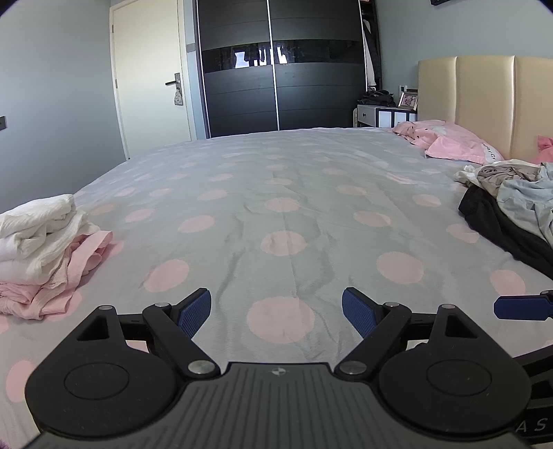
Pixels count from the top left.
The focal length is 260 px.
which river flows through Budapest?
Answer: The Danube
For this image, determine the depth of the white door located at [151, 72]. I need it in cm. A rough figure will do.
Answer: 196 cm
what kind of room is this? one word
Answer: Bedroom
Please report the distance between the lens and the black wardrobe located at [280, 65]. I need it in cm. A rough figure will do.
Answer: 207 cm
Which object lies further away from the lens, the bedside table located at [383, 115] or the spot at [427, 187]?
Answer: the bedside table located at [383, 115]
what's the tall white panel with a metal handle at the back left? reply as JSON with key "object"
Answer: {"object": "door"}
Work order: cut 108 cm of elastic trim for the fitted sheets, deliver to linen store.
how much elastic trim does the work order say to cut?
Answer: It says to cut 108 cm of elastic trim.
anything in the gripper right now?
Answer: No, the black jaws are open and empty.
